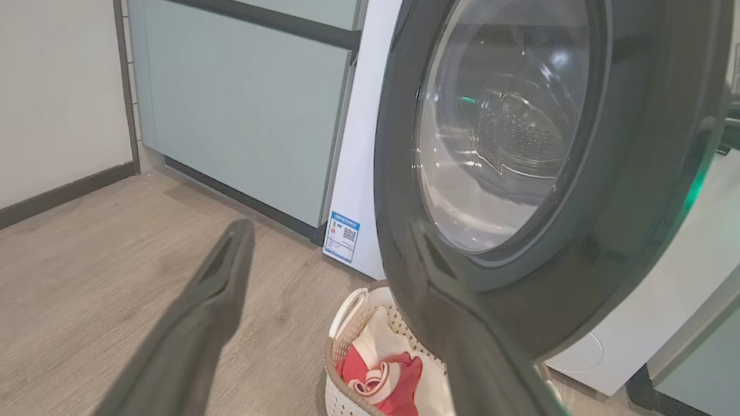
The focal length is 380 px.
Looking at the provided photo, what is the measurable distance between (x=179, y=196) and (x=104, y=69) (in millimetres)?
352

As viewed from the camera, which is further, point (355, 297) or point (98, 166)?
point (98, 166)

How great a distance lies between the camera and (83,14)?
0.723 metres

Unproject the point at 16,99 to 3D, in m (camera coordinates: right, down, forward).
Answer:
(-0.714, -0.217, 0.690)

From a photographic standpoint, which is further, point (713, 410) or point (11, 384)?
point (713, 410)

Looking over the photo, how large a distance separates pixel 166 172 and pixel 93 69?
34.1 cm

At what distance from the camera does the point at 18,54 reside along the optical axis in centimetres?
65.6

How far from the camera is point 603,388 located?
700 mm

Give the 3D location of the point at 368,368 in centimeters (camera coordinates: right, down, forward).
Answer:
(-0.3, 23.1, 56.3)

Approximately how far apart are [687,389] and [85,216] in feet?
4.013

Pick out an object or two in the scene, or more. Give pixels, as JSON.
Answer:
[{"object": "washing machine", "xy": [377, 112]}]

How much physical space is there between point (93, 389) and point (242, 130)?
527 mm

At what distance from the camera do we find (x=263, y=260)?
0.848 m

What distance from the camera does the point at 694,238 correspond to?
0.523 m

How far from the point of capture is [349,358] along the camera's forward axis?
0.584m

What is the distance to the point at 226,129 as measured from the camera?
32.17 inches

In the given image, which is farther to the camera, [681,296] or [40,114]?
[40,114]

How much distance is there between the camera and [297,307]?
756 millimetres
